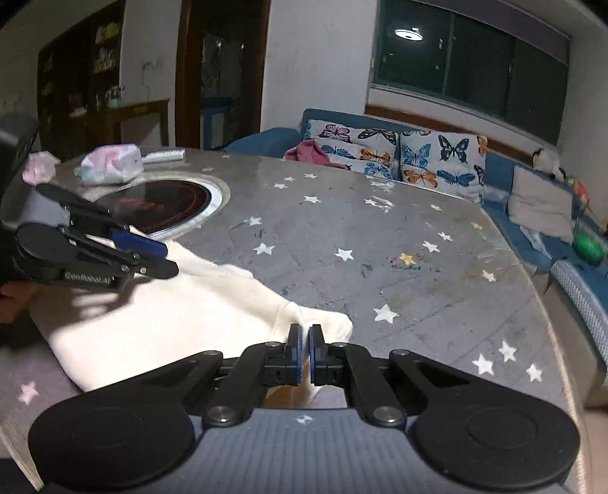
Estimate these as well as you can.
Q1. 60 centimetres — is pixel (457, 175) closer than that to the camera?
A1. no

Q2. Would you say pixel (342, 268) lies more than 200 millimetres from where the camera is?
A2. yes

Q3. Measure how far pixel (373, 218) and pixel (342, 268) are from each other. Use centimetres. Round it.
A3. about 15 centimetres

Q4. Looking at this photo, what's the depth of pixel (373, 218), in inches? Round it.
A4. about 16 inches

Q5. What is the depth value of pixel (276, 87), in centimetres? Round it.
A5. about 184 centimetres

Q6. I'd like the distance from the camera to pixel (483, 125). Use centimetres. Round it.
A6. about 189 centimetres

